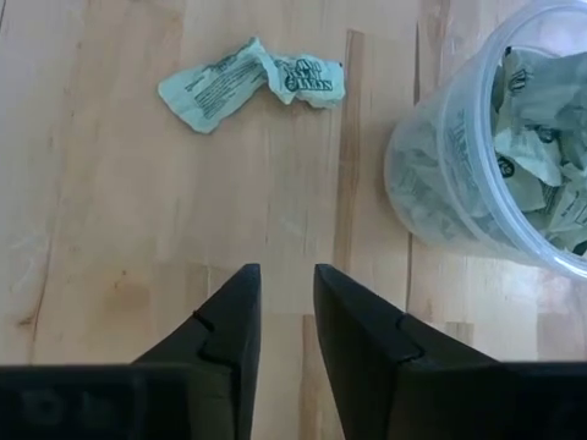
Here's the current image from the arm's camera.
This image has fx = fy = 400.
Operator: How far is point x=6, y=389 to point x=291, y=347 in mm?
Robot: about 168 millimetres
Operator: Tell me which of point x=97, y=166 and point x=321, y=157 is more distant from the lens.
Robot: point x=321, y=157
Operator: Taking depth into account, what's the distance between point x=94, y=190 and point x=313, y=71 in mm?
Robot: about 119 millimetres
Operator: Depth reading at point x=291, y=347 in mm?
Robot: about 193 millimetres
